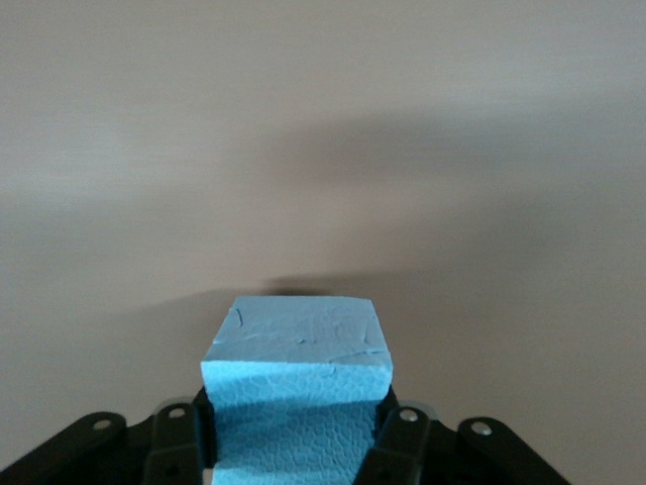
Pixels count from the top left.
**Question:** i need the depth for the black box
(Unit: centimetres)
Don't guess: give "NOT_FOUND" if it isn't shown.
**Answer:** NOT_FOUND

